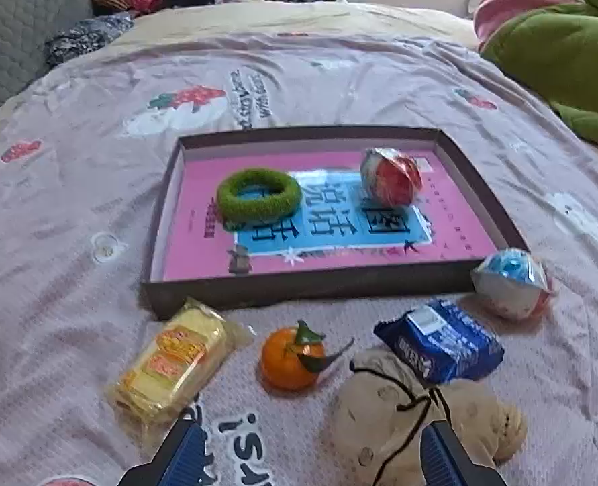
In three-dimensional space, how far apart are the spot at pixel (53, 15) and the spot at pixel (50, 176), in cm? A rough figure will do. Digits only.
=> 105
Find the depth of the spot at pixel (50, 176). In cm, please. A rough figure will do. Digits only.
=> 44
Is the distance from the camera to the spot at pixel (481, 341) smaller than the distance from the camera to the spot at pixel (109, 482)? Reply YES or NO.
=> NO
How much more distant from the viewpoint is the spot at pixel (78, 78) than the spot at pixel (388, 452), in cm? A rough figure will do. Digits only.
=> 58
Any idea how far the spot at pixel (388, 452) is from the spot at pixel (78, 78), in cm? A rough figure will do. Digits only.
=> 89
